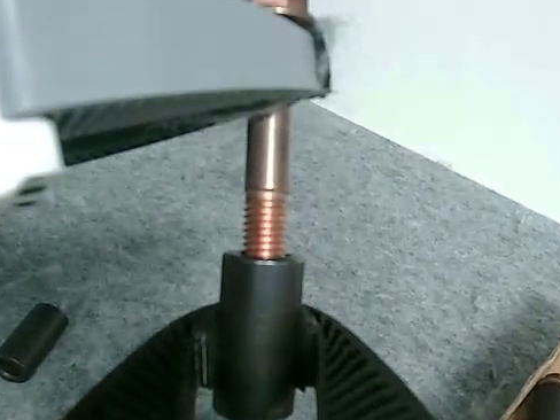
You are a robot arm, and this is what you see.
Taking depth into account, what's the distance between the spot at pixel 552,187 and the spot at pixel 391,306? Roughly 21.7 centimetres in a straight line.
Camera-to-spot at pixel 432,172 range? It's about 46.8 centimetres away.
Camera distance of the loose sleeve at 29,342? Depth: 22.8 centimetres.
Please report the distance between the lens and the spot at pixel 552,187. Close to 43.3 centimetres.
